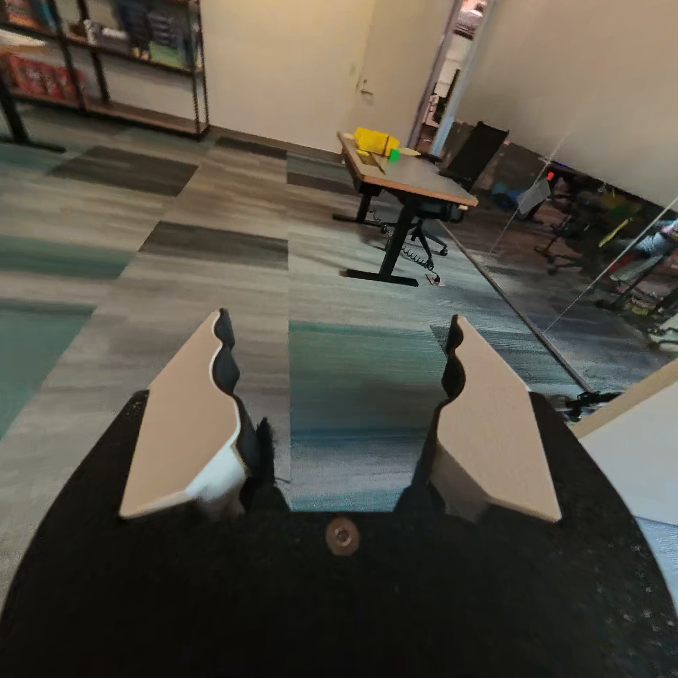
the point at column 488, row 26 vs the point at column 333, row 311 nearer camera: The point at column 333, row 311
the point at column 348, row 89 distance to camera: 12.7 ft
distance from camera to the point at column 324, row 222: 8.9 ft
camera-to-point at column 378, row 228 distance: 9.5 ft
